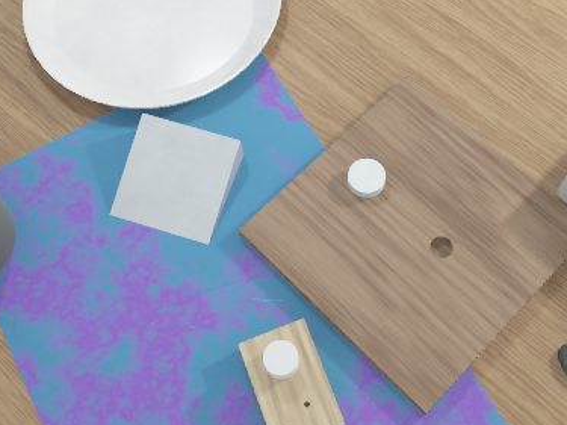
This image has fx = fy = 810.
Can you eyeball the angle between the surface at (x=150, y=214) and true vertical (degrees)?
73 degrees
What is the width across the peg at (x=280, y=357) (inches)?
1 in
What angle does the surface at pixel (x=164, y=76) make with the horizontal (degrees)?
0 degrees
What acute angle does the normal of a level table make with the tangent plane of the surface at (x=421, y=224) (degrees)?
90 degrees
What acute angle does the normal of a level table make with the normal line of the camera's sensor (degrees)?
21 degrees
